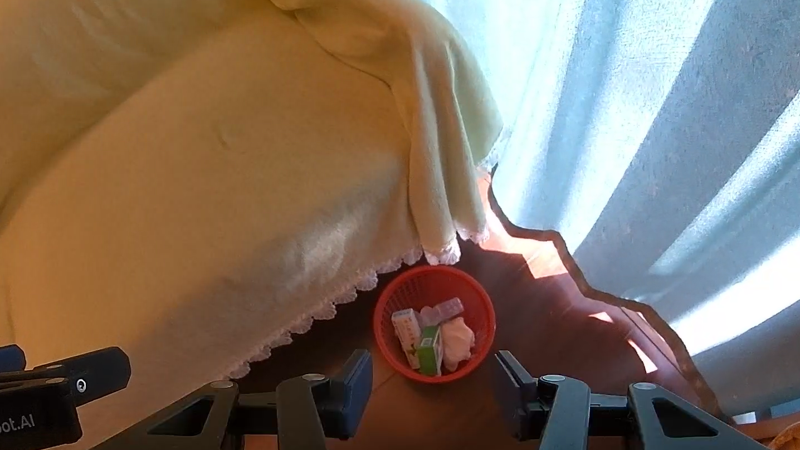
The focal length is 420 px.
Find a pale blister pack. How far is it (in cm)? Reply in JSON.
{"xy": [447, 308], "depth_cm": 71.6}
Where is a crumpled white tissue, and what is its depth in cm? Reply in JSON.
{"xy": [458, 337], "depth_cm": 69.4}
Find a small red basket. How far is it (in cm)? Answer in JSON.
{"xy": [477, 315], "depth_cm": 71.5}
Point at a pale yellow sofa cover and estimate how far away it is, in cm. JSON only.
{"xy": [210, 186], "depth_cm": 56.1}
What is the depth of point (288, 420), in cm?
7.1
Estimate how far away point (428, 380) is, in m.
0.656
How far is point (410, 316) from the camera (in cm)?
70.5
